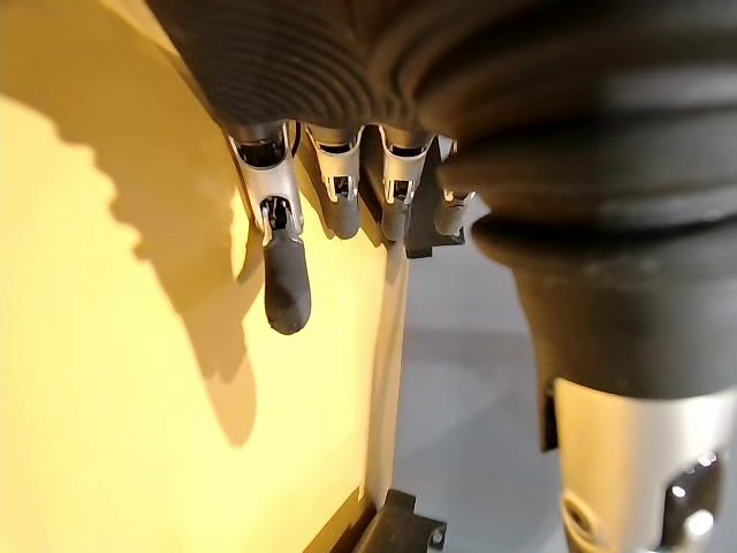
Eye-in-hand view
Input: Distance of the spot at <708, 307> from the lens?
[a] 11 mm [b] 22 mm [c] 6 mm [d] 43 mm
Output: [d]
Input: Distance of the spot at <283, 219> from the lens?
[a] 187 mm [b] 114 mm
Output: [b]
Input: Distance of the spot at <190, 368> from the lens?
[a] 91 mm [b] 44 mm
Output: [a]
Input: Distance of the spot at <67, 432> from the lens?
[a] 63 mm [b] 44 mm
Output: [a]
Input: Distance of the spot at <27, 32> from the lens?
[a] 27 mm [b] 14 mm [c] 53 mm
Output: [c]
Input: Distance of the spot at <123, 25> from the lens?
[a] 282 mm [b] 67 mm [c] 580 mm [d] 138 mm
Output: [b]
